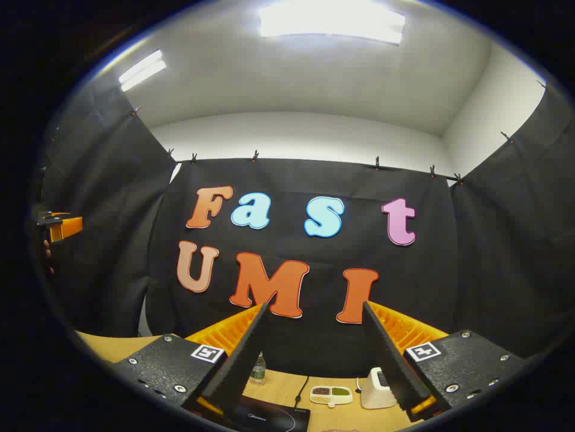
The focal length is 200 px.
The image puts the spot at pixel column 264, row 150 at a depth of one thousand seven hundred fifty-eight millimetres.
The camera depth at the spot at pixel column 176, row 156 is one thousand nine hundred fifty millimetres.
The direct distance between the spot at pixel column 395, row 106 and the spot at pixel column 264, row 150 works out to one thousand four hundred fifty-nine millimetres.
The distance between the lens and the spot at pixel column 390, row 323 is ninety-six millimetres.
